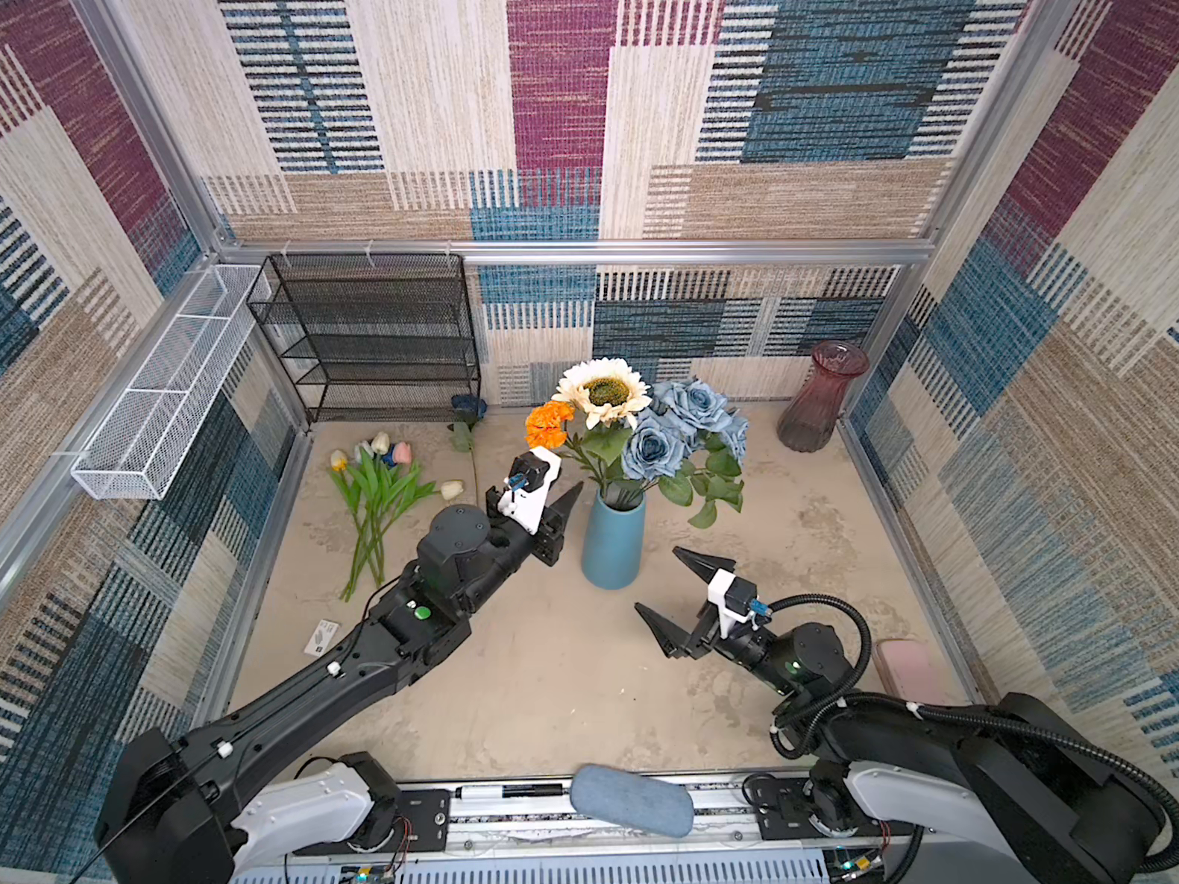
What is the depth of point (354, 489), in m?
1.085
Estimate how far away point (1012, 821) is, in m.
0.445
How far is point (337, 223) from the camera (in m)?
0.937
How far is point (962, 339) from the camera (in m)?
0.928
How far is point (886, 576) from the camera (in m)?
0.989
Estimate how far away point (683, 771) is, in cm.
81.1
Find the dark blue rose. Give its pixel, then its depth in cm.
(471, 404), 117.4 cm
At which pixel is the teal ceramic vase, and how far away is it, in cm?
(614, 542), 84.3 cm
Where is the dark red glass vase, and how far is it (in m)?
(807, 417), 1.105 m
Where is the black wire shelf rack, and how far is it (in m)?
(362, 337), 1.130 m
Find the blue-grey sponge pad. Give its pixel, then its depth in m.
(599, 793), 0.740 m
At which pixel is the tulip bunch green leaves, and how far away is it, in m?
(385, 479), 1.073 m
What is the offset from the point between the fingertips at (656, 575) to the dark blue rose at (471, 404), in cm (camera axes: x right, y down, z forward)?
-30.6, -27.1, 43.0
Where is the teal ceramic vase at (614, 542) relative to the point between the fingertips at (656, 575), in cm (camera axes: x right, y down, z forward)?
-4.5, -3.1, 9.9
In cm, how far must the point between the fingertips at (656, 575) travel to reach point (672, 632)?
8.3
